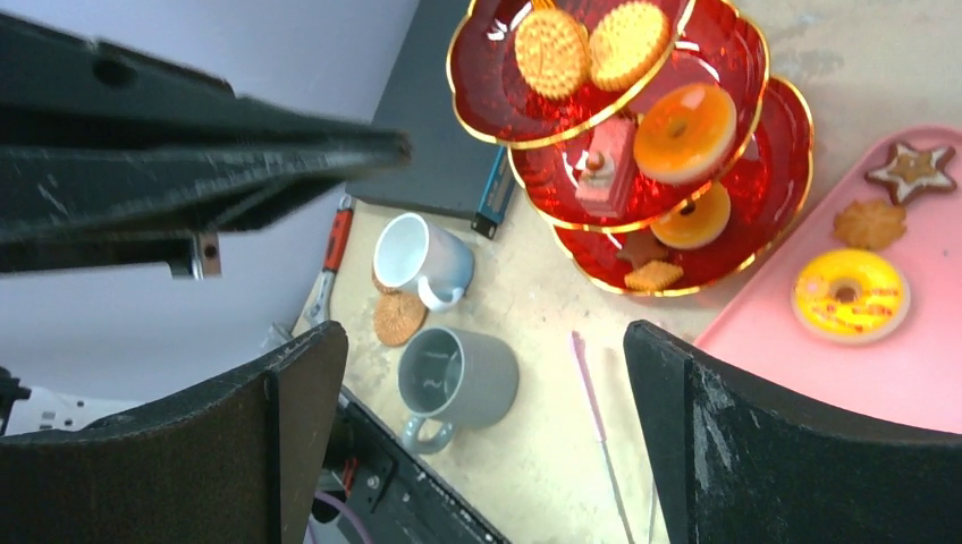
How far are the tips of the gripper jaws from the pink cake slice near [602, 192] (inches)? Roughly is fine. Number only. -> 9
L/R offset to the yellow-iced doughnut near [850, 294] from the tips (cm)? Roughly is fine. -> right: 25
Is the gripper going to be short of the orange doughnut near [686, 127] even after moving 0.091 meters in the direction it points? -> Yes
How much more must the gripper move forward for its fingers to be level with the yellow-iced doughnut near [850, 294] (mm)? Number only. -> 124
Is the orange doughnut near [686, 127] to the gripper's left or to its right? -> right
